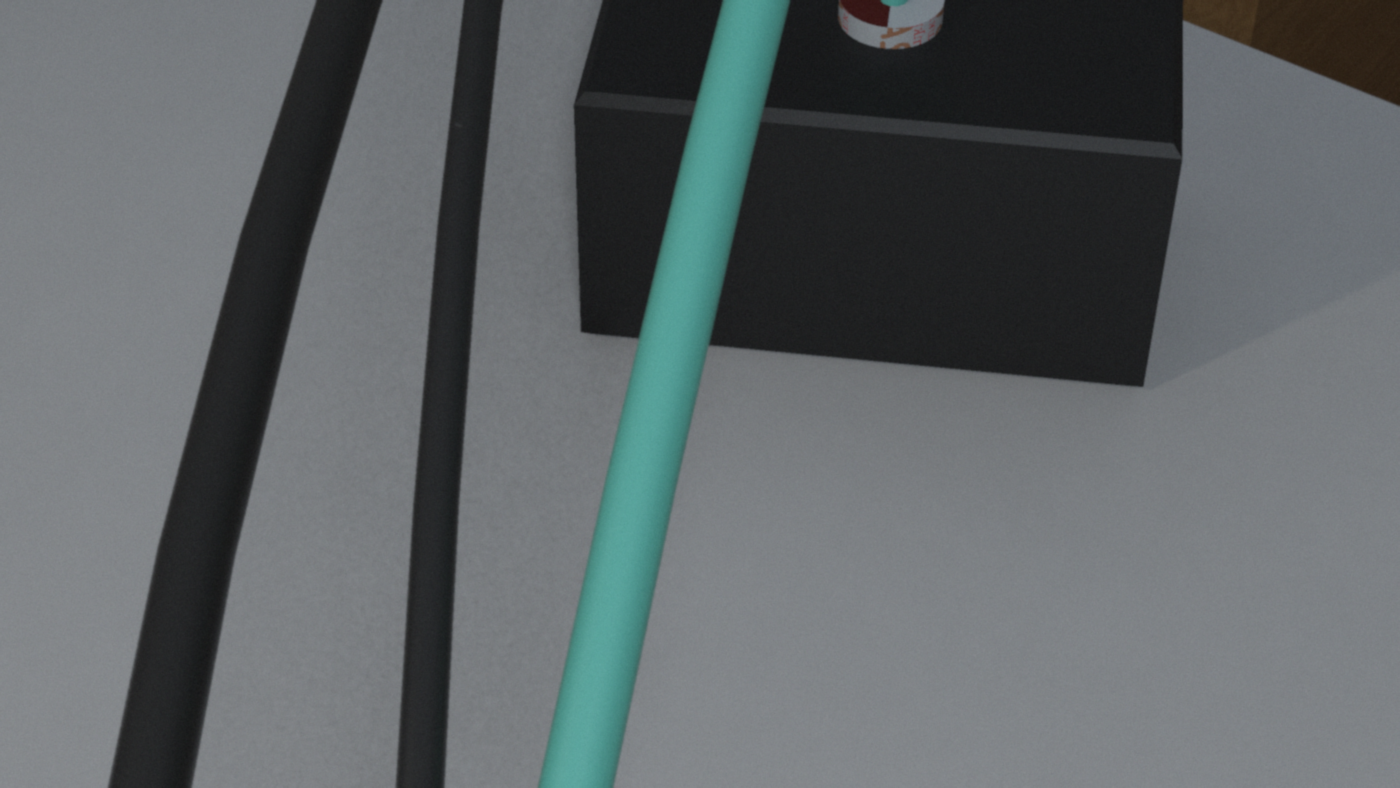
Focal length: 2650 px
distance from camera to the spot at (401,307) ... 55.5 cm
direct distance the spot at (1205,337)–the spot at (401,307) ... 16.8 cm
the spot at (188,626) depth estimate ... 21.1 cm
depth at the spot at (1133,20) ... 52.4 cm
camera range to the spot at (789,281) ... 53.0 cm
